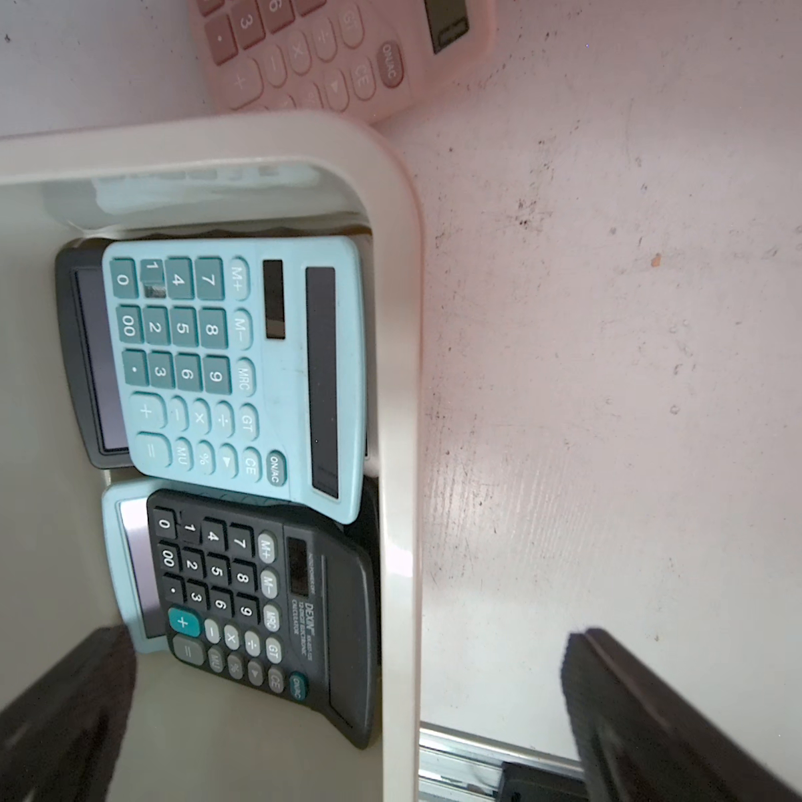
How far ahead of your fingertips is the blue calculator @ column 238, row 324, counting only the way the gripper faces? [centimeters]
13.1 cm.
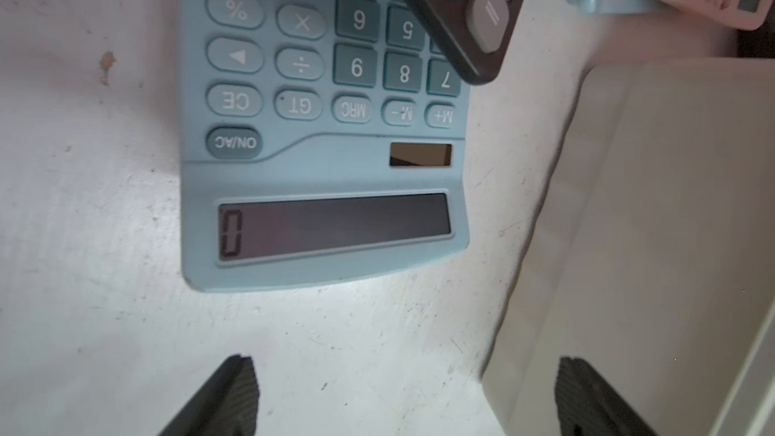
How far ahead of your fingertips is the light blue calculator @ column 326, row 98, counting only the way the gripper faces? [centimeters]
8.1 cm.
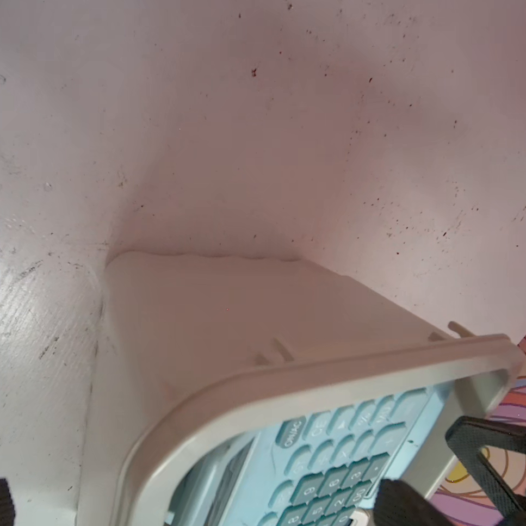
How far ahead of your fingertips is the blue calculator @ column 278, row 487, counting only the way the gripper faces? [centimeters]
4.6 cm.
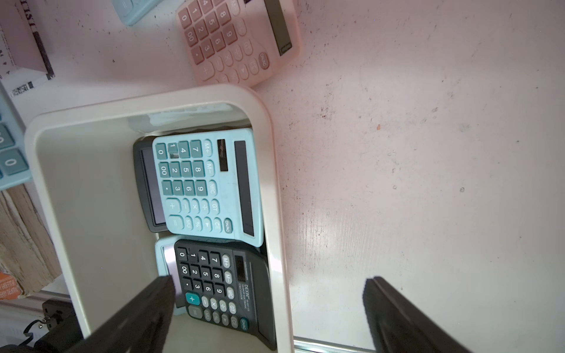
How far ahead of your fingertips is the light blue calculator @ column 204, row 163, counting only the way the gripper faces? [centimeters]
14.4 cm.
